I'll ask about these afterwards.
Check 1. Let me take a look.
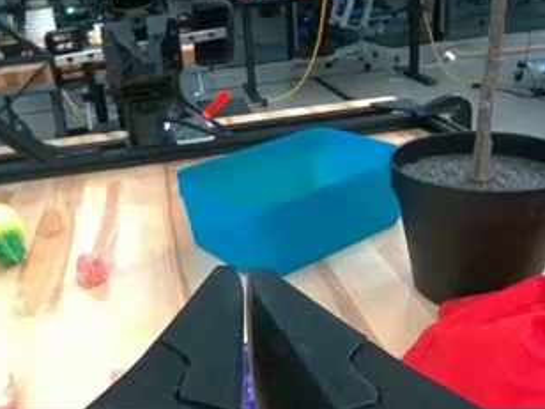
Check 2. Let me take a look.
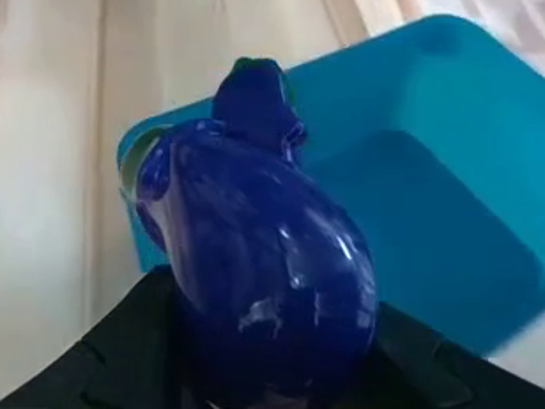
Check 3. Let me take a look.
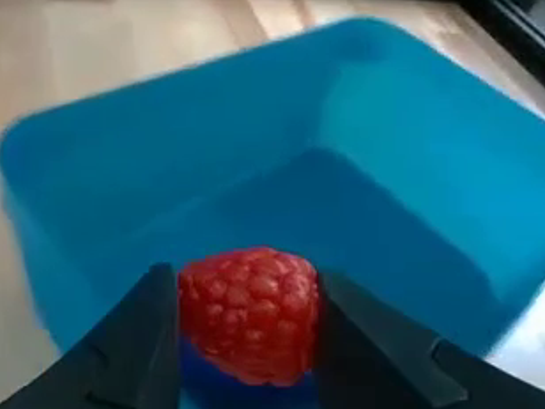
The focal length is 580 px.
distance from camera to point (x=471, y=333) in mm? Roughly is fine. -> 235 mm
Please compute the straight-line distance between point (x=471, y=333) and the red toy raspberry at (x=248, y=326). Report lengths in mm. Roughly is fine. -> 162 mm
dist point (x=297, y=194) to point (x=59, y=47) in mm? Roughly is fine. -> 151 mm
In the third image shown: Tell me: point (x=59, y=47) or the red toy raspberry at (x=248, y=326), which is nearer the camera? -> the red toy raspberry at (x=248, y=326)
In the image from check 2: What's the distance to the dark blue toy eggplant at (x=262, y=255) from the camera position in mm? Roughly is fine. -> 77 mm
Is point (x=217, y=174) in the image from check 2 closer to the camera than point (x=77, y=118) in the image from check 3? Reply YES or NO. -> YES
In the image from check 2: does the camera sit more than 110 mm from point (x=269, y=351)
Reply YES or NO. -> NO
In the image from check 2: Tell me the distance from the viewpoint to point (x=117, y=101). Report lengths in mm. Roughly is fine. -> 291 mm
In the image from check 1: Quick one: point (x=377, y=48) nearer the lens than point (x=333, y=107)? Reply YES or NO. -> NO
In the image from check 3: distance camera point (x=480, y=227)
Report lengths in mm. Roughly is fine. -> 257 mm
